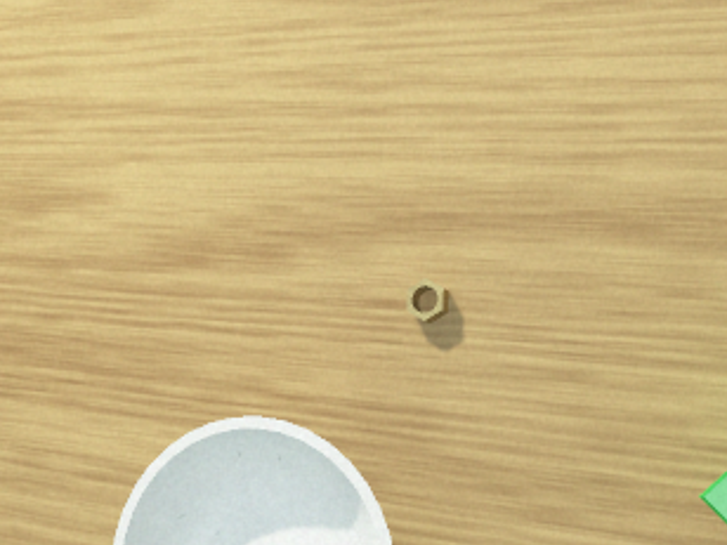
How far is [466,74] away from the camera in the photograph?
0.30 m

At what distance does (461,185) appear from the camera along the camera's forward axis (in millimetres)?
293

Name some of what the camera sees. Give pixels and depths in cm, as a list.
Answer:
- nut (416,298): 28.9 cm

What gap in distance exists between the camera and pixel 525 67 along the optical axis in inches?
11.50

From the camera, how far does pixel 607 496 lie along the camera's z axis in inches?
10.35

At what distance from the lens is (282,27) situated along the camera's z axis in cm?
32.3

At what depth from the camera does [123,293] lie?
32.7cm
